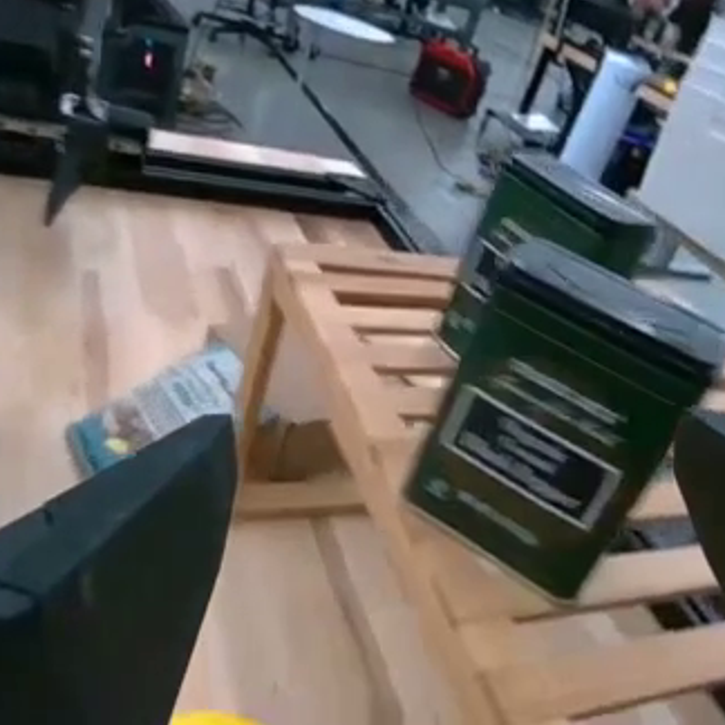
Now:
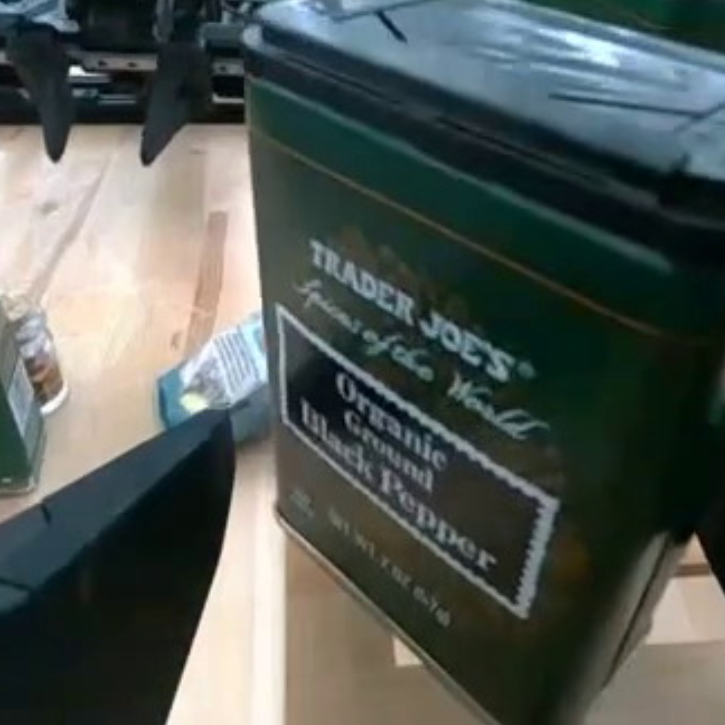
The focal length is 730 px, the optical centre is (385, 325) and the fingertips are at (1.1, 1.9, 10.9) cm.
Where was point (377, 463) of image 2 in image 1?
[517, 462]
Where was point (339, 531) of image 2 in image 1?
[463, 503]
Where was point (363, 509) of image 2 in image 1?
[493, 488]
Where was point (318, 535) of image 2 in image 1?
[442, 508]
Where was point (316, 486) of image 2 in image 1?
[457, 479]
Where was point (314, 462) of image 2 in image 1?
[461, 465]
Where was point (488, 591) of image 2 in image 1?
[569, 520]
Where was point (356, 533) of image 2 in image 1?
[479, 502]
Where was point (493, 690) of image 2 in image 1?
[548, 576]
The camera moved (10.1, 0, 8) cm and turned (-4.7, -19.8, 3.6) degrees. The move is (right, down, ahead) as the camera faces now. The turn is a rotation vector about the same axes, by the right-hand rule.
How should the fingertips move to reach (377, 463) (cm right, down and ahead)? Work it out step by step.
Same point in image 1: (517, 462)
Lens distortion: small
Corrected for the turn = (517, 462) rotated by (4.7, 19.8, -3.6) degrees = (812, 397)
Disparity in x = 812 - 377 = 435 px
Pixels from centre = 812 - 385 = 427 px
Depth = (focal length · move right - pixels from centre · move ahead) / disparity = (730 · 10.1 - 427 · 8) / 435 = (7373 - 3416) / 435 = 3957 / 435 = 9.1 cm
Right of the camera = (x - centre x) · depth / focal length = (377 - 385) · 9.1 / 730 = -0.1 cm
Down from the camera = (y - centre y) · depth / focal length = (463 - 325) · 9.1 / 730 = 1.7 cm
Offset = (right, down, depth) - fingertips = (-0.1, 1.7, 9.1) - (1.1, 1.9, 10.9) = (-1.2, -0.2, -1.8) cm
If I closed now, would that point be between the fingertips? yes
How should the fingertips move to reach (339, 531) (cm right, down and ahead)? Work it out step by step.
Same point in image 1: (463, 503)
Lens distortion: small
Corrected for the turn = (463, 503) rotated by (4.7, 19.8, -3.6) degrees = (746, 441)
Disparity in x = 746 - 339 = 407 px
Pixels from centre = 746 - 385 = 361 px
Depth = (focal length · move right - pixels from centre · move ahead) / disparity = (730 · 10.1 - 361 · 8) / 407 = (7373 - 2888) / 407 = 4485 / 407 = 11.0 cm
Right of the camera = (x - centre x) · depth / focal length = (339 - 385) · 11.0 / 730 = -0.7 cm
Down from the camera = (y - centre y) · depth / focal length = (531 - 325) · 11.0 / 730 = 3.1 cm
Offset = (right, down, depth) - fingertips = (-0.7, 3.1, 11.0) - (1.1, 1.9, 10.9) = (-1.8, 1.2, 0.1) cm
If I closed now, would that point be between the fingertips? maybe
